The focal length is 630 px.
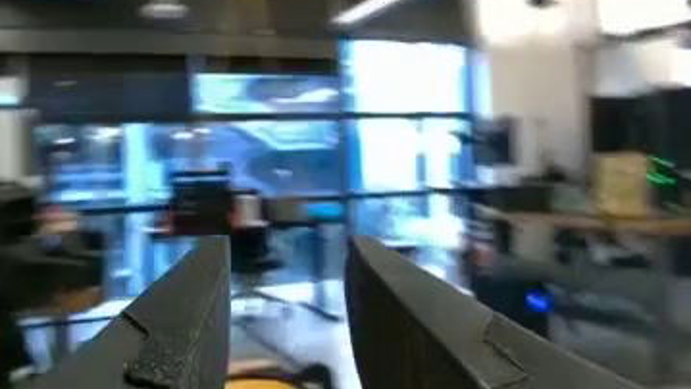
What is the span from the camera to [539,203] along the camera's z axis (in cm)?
377.9

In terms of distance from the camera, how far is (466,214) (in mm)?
5181

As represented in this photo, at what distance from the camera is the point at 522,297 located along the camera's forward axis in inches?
144.53

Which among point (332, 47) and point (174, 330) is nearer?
point (174, 330)

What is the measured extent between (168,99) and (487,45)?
2618 mm

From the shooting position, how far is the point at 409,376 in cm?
8.1

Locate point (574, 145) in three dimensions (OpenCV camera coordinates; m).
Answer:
(1.781, -0.400, 5.290)

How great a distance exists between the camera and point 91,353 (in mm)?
63

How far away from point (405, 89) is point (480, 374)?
17.350 ft

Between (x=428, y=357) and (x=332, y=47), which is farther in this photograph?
(x=332, y=47)

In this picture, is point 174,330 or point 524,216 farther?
point 524,216

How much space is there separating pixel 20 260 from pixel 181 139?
4170 millimetres

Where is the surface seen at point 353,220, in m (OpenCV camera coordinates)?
(0.038, 0.198, 5.016)

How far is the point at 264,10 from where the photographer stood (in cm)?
489.1

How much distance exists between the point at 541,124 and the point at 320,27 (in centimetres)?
192.6

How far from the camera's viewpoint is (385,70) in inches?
205.51

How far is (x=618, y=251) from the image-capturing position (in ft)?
12.541

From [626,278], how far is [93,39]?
3.714 meters

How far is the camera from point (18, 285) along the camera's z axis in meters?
0.532

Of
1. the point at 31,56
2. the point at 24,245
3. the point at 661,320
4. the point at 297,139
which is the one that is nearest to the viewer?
the point at 24,245

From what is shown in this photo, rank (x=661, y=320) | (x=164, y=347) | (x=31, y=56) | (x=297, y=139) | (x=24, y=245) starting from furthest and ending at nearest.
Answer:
(x=297, y=139)
(x=31, y=56)
(x=661, y=320)
(x=24, y=245)
(x=164, y=347)

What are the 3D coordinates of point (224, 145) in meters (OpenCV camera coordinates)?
(-0.931, -0.375, 4.682)

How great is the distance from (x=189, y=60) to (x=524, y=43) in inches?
107.08
